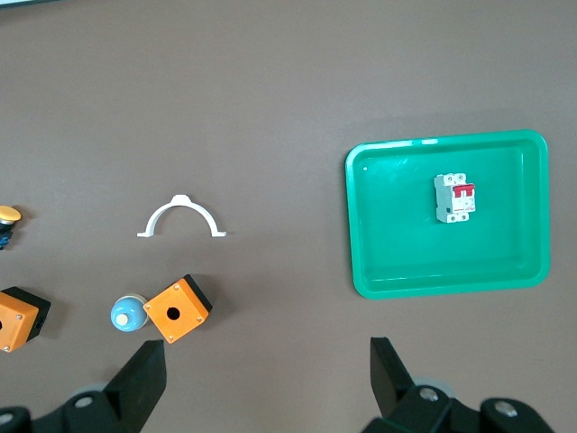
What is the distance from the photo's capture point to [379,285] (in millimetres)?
607

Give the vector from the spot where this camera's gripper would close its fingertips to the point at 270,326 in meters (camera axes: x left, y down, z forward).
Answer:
(0.027, 0.136, 0.468)

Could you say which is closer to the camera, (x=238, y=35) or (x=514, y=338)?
(x=238, y=35)

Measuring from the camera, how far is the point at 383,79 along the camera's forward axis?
1.932ft

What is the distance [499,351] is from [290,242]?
429 mm

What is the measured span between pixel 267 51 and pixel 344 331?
507 millimetres

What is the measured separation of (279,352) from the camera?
2.087 ft

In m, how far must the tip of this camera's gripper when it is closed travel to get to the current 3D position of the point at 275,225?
0.45

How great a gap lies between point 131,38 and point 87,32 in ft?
0.25

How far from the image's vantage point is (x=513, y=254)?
0.61m

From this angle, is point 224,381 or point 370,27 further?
point 224,381

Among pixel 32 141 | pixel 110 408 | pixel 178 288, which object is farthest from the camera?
pixel 32 141

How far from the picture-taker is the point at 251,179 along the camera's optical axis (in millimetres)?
608

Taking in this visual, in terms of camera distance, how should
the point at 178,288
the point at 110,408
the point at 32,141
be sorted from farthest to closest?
the point at 32,141 > the point at 178,288 > the point at 110,408

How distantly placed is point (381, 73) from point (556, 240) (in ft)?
1.39

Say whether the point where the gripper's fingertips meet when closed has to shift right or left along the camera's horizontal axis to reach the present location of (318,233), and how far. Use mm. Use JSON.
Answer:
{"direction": "right", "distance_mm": 60}

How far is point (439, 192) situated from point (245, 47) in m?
0.41

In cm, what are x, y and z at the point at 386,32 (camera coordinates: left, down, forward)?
(-16.1, -31.0, 58.1)

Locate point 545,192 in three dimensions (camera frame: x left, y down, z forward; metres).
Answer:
(-0.426, -0.042, 0.576)

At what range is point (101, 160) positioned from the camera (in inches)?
23.96

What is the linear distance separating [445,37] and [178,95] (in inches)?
18.25

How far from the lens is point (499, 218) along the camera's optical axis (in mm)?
607

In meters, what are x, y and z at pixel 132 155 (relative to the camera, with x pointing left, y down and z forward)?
(0.276, -0.109, 0.607)

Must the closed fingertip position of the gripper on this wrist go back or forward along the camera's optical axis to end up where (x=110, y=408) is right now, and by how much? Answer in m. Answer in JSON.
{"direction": "back", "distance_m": 0.060}

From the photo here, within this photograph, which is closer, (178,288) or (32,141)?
(178,288)

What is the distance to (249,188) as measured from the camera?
0.61 m

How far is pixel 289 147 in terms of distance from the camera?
60.2 cm
